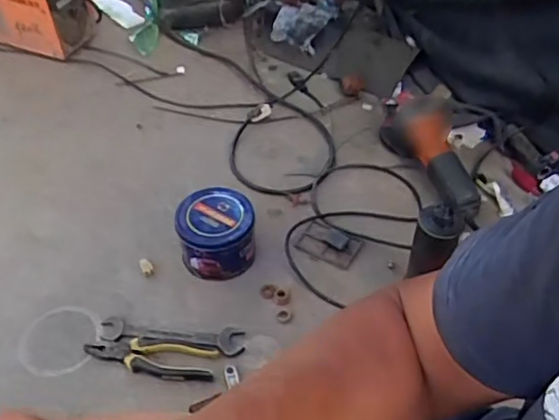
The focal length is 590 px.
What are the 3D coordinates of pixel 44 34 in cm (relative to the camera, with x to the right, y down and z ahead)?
(-45.9, -34.2, 115.6)

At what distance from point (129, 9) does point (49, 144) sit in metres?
0.334

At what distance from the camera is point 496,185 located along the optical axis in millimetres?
993

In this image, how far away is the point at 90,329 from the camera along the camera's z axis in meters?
0.869

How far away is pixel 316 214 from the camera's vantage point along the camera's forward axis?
989 mm

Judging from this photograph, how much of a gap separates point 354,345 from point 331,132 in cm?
75.2

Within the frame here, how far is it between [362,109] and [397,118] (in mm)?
74

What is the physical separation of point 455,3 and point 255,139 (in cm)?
40.7

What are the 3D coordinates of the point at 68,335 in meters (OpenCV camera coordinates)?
(-0.309, 0.183, 0.864)

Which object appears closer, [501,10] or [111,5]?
[501,10]

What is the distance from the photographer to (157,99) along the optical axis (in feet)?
3.699

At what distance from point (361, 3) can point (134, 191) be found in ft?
1.677

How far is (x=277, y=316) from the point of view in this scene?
0.882 meters

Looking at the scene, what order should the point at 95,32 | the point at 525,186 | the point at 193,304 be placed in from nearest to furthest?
the point at 193,304, the point at 525,186, the point at 95,32

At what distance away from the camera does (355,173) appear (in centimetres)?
101.3

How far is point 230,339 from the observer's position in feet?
2.794

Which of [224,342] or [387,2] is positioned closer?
[224,342]

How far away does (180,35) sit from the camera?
3.923ft

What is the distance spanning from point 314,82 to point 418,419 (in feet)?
2.686

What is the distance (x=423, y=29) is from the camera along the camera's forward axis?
41.28 inches

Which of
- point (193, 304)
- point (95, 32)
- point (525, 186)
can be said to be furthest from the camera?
point (95, 32)

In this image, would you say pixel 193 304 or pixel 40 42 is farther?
pixel 40 42

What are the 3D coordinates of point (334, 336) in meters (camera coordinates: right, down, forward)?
(0.034, 0.078, 0.364)
